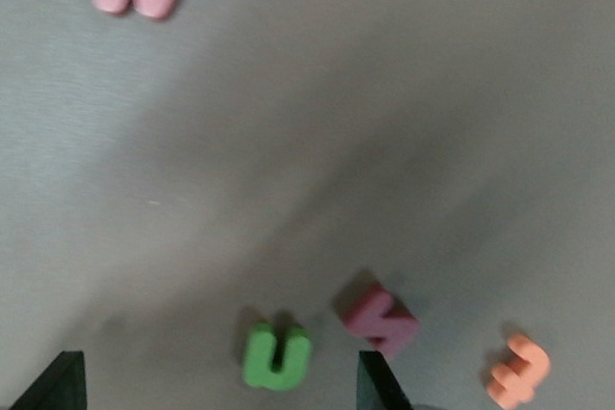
<question>How long is the orange letter seen at column 517, row 370 at its longest point in millimeters? Leave out the unit.</question>
<answer>31</answer>
<question>Tell me the distance between the orange letter seen at column 517, row 370 and the dark red letter seen at column 380, row 321. Measure in millimeters. Leave out the unit.</question>
<answer>68</answer>
